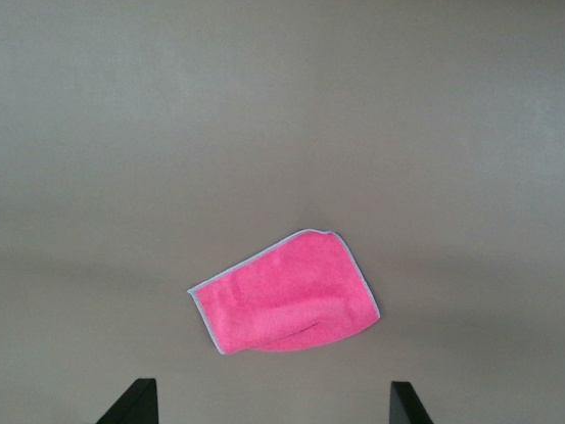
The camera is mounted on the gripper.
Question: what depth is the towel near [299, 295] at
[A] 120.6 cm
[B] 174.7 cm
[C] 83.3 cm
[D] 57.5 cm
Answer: D

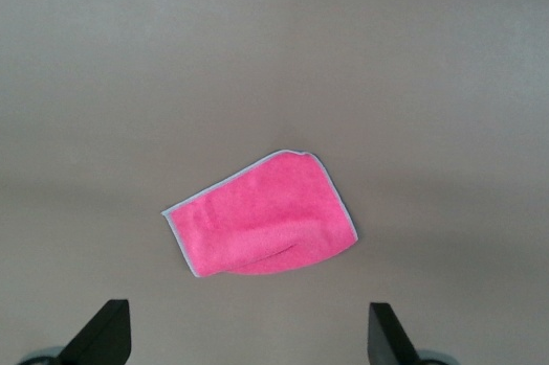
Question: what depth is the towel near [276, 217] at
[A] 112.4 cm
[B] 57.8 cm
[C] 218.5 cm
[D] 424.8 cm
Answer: B

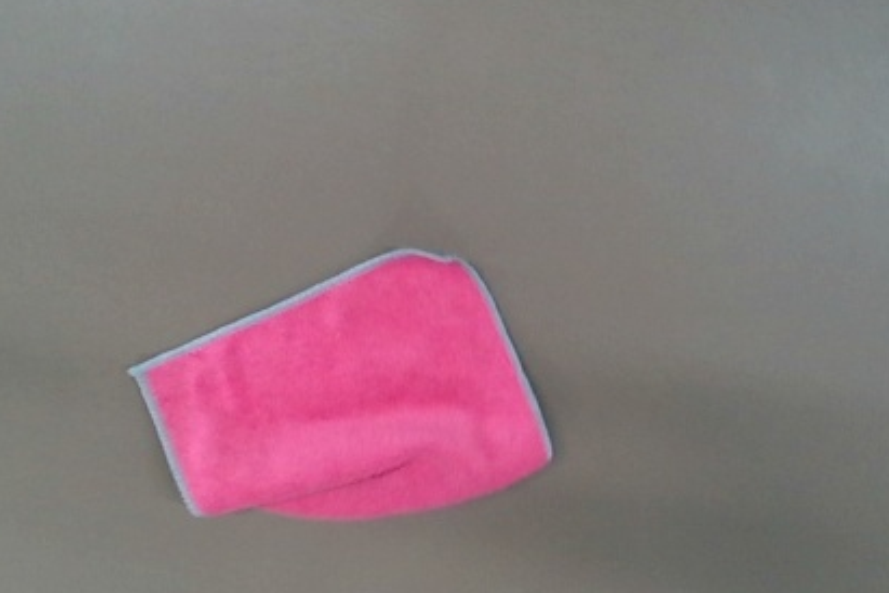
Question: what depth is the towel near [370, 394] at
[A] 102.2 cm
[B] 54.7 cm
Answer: B

